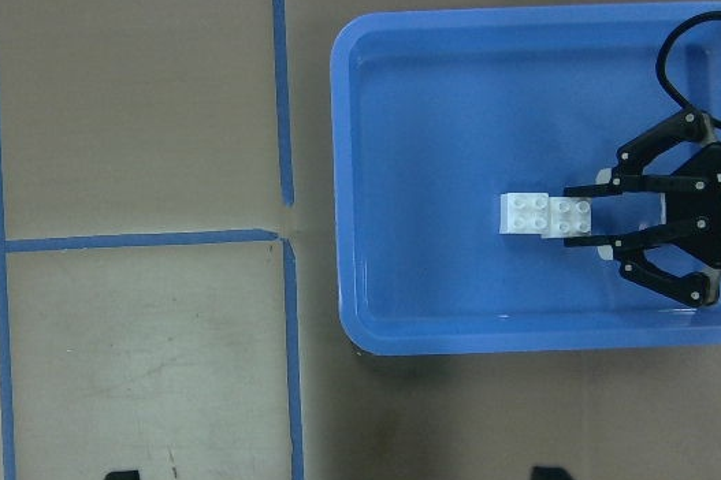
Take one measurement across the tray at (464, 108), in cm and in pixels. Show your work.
True size ≈ 26.3 cm
Edge pixels: (524, 8), (536, 349)
Apparent size = sqrt((536 - 524)^2 + (349 - 8)^2) = 341 px
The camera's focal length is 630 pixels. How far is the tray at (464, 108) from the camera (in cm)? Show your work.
Distance = focal length * true size / apparent size = 630 * 26.3 / 341 = 48.6 cm
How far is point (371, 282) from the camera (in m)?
0.52
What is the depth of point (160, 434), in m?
0.53
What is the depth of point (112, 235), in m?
0.53
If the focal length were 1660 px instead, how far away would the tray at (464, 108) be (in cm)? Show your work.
Distance = focal length * true size / apparent size = 1660 * 26.3 / 341 = 128.0 cm
